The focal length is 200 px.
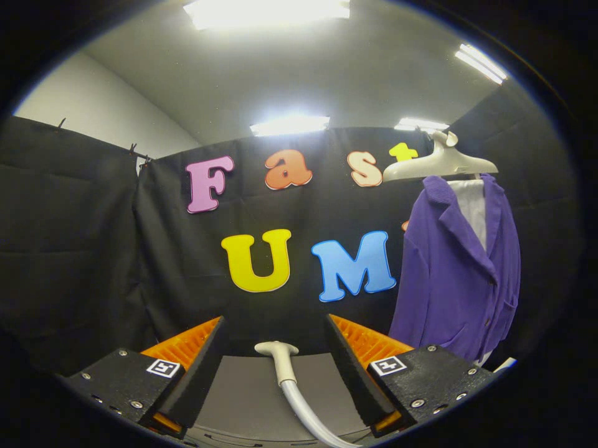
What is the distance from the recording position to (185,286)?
0.760 metres

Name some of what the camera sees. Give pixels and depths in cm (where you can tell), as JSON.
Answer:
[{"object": "grey desk", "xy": [245, 391]}, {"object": "pale steamer handle", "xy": [278, 358], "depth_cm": 36.3}, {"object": "pale hanger", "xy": [440, 163]}, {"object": "purple jacket", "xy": [459, 274]}]

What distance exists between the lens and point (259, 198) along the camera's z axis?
0.927m

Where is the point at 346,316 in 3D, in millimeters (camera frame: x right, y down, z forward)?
(221, 466, 808)

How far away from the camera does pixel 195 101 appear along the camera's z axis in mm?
1638

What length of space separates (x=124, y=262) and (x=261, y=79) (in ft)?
7.278

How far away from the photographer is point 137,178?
84.1cm

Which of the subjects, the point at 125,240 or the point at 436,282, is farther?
the point at 125,240

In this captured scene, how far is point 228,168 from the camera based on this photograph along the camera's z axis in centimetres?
94.4

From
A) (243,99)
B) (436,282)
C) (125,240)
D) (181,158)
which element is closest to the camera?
(436,282)

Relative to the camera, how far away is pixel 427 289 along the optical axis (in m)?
0.306

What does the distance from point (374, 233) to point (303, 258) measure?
35.0 centimetres

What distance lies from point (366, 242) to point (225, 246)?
2.056ft

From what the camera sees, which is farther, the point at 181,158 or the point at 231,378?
the point at 181,158

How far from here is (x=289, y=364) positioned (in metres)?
0.339

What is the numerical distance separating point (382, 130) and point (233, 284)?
1.284 metres

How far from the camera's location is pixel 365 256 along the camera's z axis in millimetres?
869

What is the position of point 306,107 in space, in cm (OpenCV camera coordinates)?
(15.0, -171.9, 224.1)
